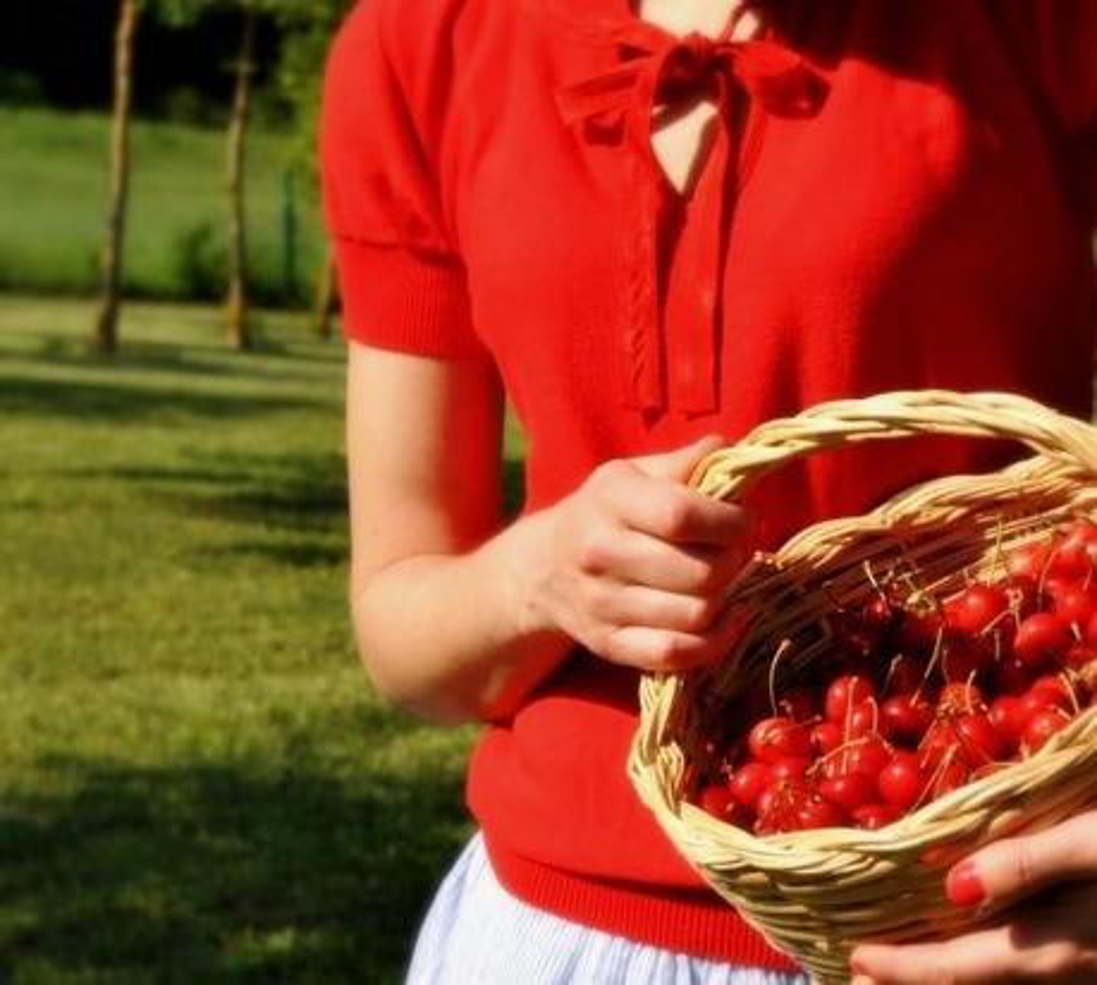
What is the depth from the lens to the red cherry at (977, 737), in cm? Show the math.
Edge pixels: (970, 714), (989, 765)
Real size parallel to the image plane ≈ 2.1 cm
Size in pixels = sqrt((989 - 970)^2 + (765 - 714)^2) = 54 px
Focal length ≈ 3850 px
Depth = focal length * real size / size in pixels = 3850 * 2.1 / 54 = 149.7 cm
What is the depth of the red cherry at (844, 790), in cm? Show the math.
Edge pixels: (819, 790), (876, 790)
Real size parallel to the image plane ≈ 2.2 cm
Size in pixels = 876 - 819 = 57 px
Depth = focal length * real size / size in pixels = 3850 * 2.2 / 57 = 148.6 cm
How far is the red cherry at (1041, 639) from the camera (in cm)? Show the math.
Edge pixels: (1012, 640), (1071, 640)
Real size parallel to the image plane ≈ 2.3 cm
Size in pixels = 1071 - 1012 = 59 px
Depth = focal length * real size / size in pixels = 3850 * 2.3 / 59 = 150.1 cm
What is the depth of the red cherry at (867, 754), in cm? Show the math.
Edge pixels: (841, 752), (892, 751)
Real size parallel to the image plane ≈ 2.0 cm
Size in pixels = sqrt((892 - 841)^2 + (752 - 751)^2) = 51 px
Depth = focal length * real size / size in pixels = 3850 * 2.0 / 51 = 151.0 cm
